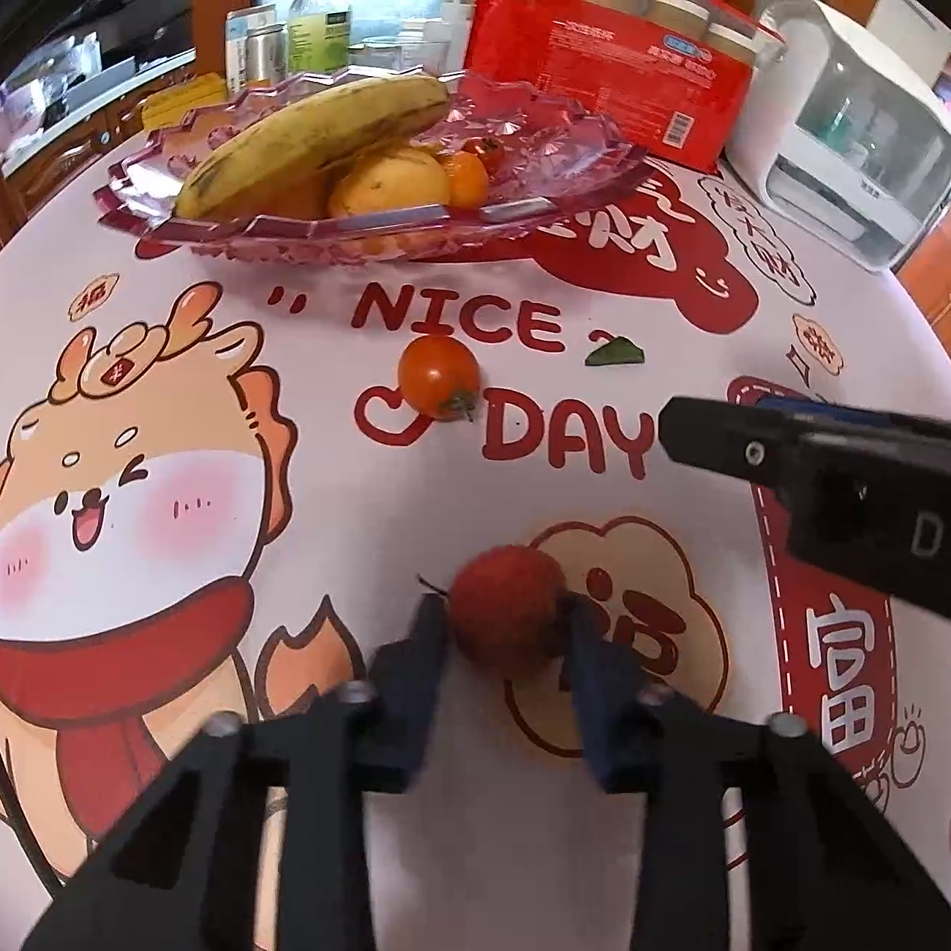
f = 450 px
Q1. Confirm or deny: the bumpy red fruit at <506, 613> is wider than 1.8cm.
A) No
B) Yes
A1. B)

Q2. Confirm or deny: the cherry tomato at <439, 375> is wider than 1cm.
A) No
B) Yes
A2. B)

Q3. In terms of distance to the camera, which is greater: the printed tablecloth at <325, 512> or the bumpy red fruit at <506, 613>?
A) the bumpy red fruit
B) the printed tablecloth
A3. B)

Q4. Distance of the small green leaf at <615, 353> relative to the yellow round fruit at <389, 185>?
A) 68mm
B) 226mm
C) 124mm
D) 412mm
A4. C)

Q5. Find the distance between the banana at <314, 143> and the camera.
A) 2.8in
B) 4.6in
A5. B)

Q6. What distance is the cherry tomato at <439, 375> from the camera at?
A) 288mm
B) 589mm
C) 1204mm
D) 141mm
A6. D)

